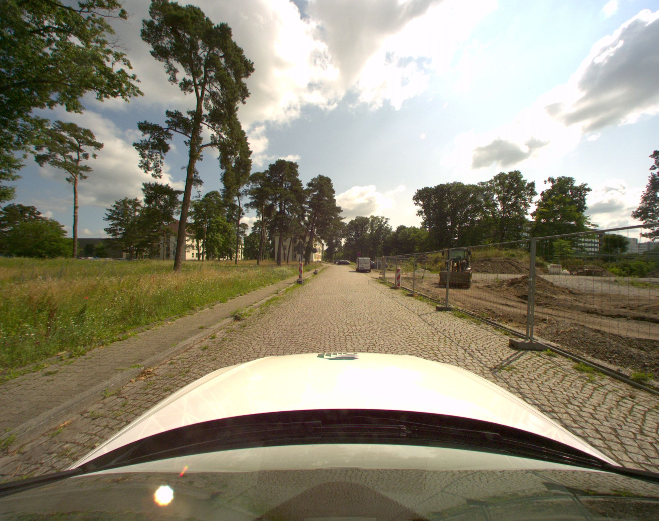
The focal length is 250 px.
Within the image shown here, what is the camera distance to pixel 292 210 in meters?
40.5

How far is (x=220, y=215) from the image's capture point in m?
63.4

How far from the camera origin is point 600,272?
89.1ft

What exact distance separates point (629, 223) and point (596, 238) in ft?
232

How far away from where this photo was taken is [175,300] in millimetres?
6940

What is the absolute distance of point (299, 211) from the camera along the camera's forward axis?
4131 centimetres

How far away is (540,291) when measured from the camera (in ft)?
43.9

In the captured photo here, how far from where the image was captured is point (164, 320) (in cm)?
590

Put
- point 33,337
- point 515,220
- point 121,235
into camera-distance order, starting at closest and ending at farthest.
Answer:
point 33,337
point 515,220
point 121,235

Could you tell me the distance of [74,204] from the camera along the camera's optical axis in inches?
1511

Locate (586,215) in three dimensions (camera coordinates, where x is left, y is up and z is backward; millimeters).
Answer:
(-51410, 8746, -50235)

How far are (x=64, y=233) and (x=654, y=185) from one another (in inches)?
4779

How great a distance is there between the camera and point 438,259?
33997mm

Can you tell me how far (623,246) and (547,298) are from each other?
6311cm

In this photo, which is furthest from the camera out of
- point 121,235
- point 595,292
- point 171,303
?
point 121,235

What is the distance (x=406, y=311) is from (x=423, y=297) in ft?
12.5

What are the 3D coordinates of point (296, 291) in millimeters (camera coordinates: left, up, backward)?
(1891, -1603, -12463)

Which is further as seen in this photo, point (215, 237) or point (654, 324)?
point (215, 237)

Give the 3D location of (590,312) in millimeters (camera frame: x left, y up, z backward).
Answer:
(-9552, -1945, -9188)

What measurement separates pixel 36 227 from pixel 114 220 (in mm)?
17817

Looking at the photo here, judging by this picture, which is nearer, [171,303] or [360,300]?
[171,303]

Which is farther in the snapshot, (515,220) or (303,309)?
(515,220)

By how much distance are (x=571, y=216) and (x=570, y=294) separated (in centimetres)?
5142
